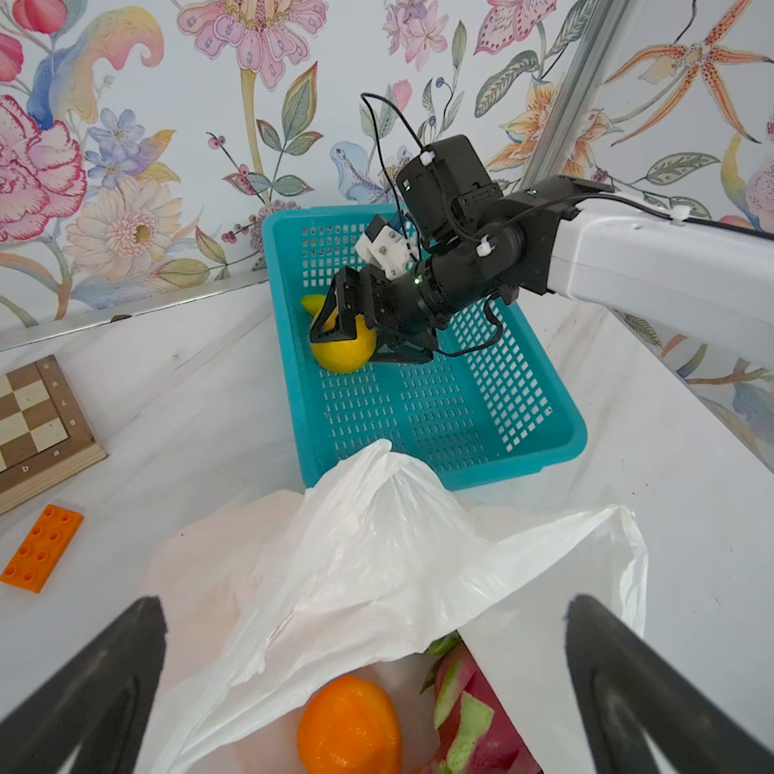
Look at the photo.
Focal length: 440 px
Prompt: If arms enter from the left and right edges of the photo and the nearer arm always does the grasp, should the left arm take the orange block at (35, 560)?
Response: yes

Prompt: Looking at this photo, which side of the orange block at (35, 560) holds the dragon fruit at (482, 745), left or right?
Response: right

